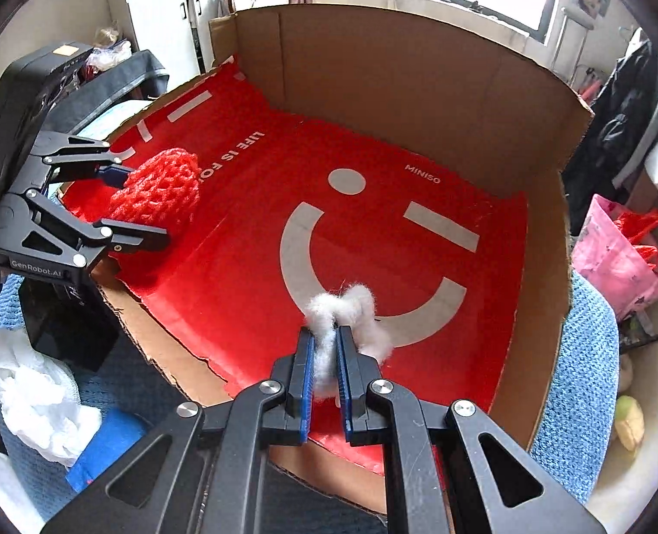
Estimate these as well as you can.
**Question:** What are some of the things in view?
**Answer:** Cardboard box, red plastic bag, robot grippers, red netting, white fluff, blue cloth

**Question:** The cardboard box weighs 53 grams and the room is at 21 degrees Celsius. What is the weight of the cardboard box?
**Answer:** The cardboard box weighs 53 grams.

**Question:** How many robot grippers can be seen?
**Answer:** There are two robot grippers in view.

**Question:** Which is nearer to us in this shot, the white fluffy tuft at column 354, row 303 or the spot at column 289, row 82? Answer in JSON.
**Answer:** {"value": "white fluffy tuft at column 354, row 303"}

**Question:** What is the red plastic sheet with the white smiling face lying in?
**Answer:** It is lying in an open cardboard box.

